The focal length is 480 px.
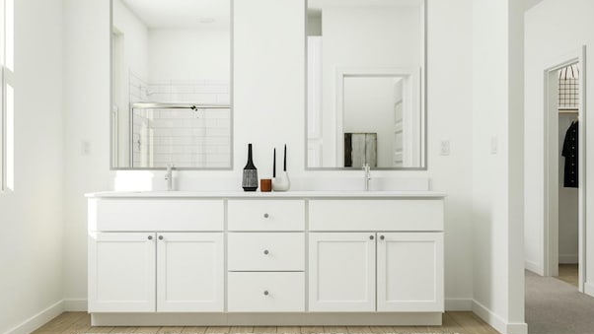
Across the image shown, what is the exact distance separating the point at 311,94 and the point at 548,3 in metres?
2.98

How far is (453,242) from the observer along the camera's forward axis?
333cm

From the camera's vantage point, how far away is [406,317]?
2.94 meters

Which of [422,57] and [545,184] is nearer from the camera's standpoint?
[422,57]

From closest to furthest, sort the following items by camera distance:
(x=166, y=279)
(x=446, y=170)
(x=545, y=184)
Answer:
1. (x=166, y=279)
2. (x=446, y=170)
3. (x=545, y=184)

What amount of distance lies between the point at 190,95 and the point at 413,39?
1.61 m

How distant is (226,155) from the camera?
3.31 m

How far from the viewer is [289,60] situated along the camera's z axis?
330cm

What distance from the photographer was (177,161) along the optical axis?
332cm

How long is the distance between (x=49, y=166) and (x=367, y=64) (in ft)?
7.36

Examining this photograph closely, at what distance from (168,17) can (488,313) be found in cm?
291

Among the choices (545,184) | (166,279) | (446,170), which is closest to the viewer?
(166,279)

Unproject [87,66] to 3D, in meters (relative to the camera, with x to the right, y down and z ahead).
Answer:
(-1.46, -0.70, 3.30)

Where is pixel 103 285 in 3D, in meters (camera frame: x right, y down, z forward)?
(-1.16, 0.71, 2.82)

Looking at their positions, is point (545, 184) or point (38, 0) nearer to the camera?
point (38, 0)

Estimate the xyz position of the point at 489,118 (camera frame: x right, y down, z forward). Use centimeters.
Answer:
(123, -31, 306)

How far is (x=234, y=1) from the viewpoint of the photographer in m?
3.31

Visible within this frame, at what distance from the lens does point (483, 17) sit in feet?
10.3

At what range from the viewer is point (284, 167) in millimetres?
3251

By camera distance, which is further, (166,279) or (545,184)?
(545,184)

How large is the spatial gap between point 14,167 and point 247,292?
4.99 feet

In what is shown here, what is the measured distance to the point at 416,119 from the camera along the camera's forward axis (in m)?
3.34

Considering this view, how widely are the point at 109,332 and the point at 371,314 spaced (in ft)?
5.17
